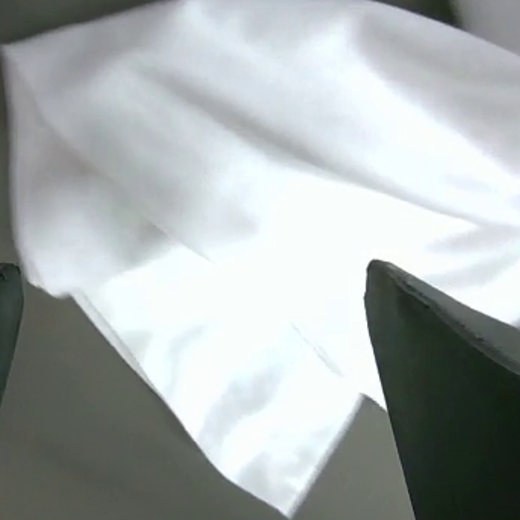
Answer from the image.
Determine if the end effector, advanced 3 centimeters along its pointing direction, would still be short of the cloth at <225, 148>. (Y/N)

Y

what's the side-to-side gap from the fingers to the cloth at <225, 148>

That's 0.4 inches right.

